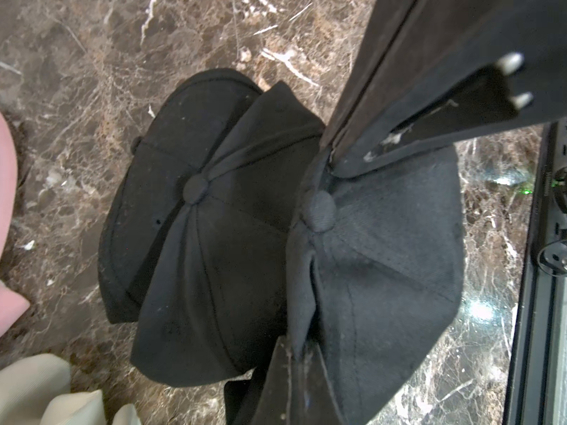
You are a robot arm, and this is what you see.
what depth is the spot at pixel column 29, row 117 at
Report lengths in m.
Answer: 0.209
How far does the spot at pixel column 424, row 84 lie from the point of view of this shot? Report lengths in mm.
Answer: 59
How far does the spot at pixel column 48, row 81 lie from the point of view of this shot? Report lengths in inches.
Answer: 8.5
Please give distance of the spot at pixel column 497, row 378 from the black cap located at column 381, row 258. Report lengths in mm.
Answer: 284
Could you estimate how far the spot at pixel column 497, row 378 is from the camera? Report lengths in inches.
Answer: 9.7
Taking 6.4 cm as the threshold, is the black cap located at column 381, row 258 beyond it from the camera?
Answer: Yep.
